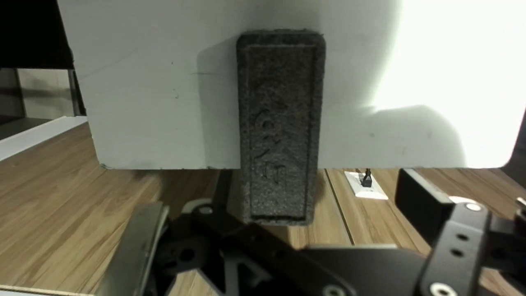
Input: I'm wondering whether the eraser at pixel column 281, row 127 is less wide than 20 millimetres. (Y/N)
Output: N.
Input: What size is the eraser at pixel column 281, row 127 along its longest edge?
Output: 11.4 centimetres.
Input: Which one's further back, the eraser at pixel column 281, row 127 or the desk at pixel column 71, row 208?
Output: The desk is the farther one.
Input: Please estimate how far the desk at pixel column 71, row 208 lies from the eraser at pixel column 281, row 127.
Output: Somewhere around 63.7 centimetres.
